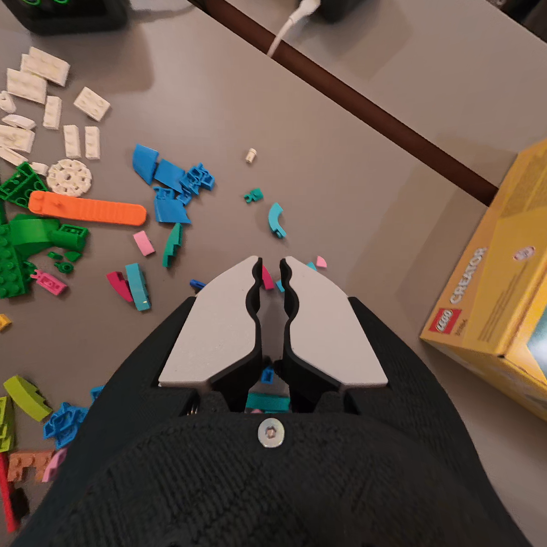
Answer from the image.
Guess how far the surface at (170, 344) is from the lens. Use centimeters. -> approx. 7.4 cm
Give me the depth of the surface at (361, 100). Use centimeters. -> approx. 19.6 cm
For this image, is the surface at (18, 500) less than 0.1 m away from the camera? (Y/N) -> N
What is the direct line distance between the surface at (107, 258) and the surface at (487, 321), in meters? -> approx. 0.252 m
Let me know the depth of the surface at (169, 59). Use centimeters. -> approx. 18.4 cm
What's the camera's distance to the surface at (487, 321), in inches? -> approx. 5.4 in
